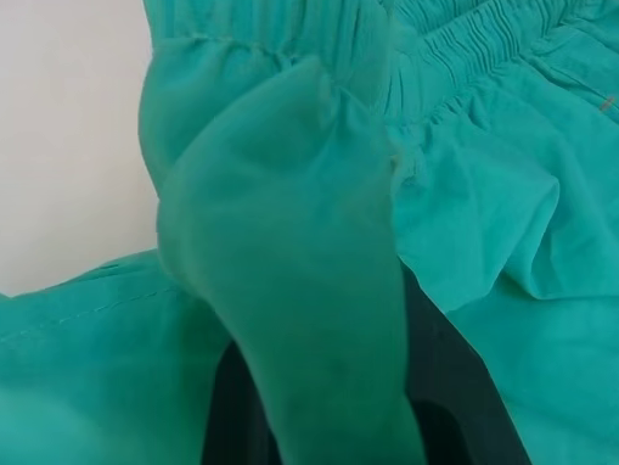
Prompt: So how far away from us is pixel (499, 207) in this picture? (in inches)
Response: Pixel (499, 207) sits about 4.5 in away.

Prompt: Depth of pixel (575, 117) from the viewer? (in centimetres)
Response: That's 14.7 cm.

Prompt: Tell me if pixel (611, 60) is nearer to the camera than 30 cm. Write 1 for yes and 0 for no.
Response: 1

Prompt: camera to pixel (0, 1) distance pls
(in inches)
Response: Depth: 11.5 in.

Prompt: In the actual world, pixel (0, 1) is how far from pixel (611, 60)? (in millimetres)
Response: The distance is about 339 mm.

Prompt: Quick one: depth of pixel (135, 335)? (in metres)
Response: The camera is 0.091 m from pixel (135, 335).

